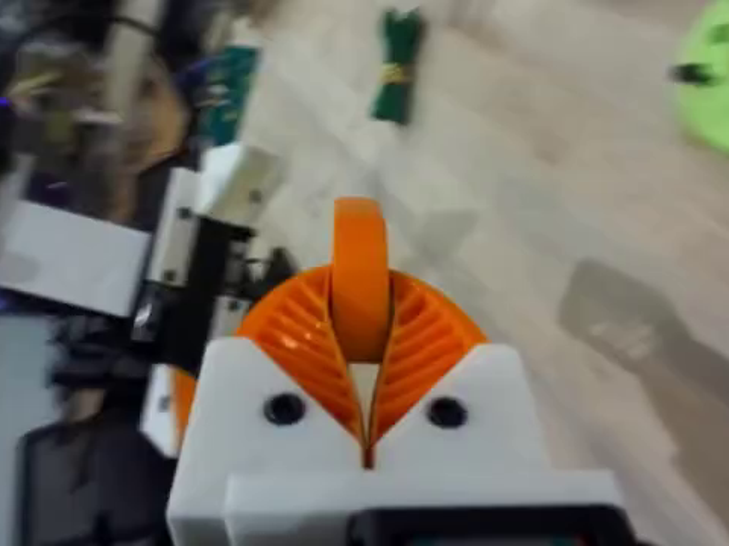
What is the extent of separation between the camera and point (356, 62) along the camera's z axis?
22.37 inches

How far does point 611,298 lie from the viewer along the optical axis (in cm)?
30.1

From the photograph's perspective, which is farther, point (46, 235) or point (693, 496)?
point (46, 235)

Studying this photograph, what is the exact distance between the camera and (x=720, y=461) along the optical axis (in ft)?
0.807

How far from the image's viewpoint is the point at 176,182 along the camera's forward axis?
346 mm

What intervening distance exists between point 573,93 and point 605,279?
121mm

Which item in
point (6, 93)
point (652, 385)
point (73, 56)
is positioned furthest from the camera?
point (73, 56)

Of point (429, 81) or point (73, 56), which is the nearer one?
point (429, 81)

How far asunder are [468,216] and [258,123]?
45.5cm

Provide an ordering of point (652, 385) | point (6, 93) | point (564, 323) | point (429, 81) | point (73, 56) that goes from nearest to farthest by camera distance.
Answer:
1. point (652, 385)
2. point (564, 323)
3. point (6, 93)
4. point (429, 81)
5. point (73, 56)

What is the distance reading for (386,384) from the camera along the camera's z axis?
0.158 metres

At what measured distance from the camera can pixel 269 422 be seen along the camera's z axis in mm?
137

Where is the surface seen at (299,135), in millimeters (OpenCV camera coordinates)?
(-76, -162, 651)

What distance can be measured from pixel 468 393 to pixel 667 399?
0.566 feet

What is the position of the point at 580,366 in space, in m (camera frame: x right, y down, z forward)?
(0.119, 0.051, 0.309)

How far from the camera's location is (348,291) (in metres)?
0.181

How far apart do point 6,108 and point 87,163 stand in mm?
2351

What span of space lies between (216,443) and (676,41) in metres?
0.307

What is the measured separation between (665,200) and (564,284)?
0.231ft

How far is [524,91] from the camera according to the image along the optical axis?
1.233 feet

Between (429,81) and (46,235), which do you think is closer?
(46,235)

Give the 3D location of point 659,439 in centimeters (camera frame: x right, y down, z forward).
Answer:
(14.1, 7.9, 26.9)

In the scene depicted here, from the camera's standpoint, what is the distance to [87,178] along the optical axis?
8.036 ft
